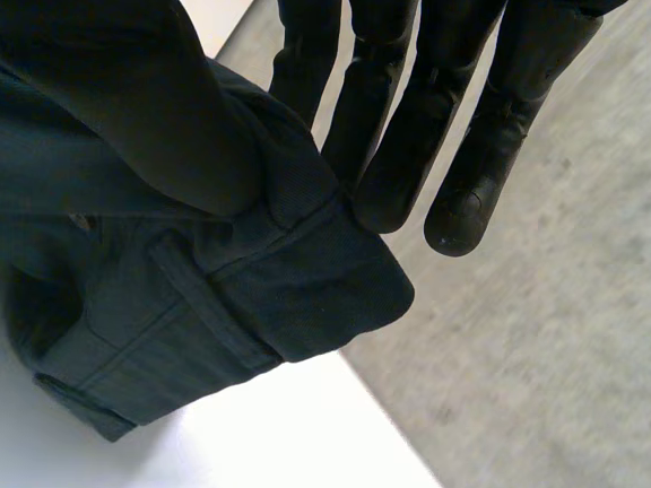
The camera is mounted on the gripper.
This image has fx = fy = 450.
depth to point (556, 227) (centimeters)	58.0
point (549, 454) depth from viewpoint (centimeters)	56.2
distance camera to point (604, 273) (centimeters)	54.9
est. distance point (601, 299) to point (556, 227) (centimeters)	10.3
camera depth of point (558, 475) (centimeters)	55.5
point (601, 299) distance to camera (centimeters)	54.8
